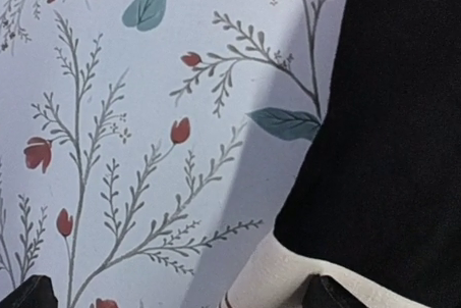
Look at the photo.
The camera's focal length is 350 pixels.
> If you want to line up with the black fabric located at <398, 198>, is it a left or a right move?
right
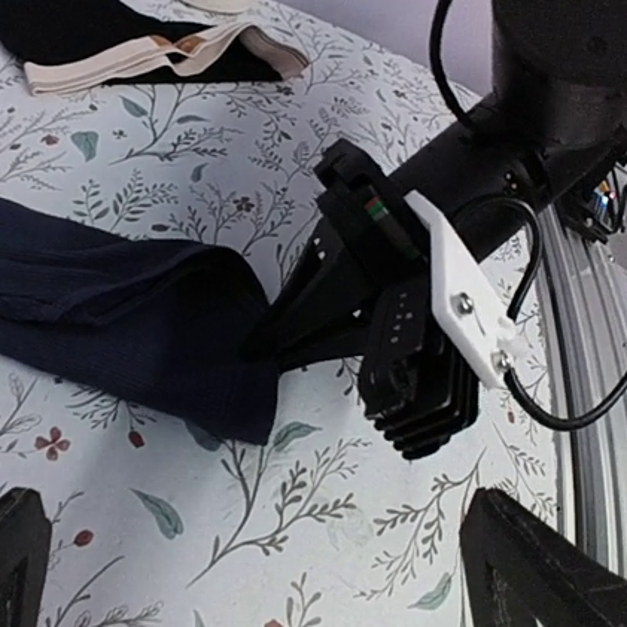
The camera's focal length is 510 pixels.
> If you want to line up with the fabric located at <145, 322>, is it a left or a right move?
left
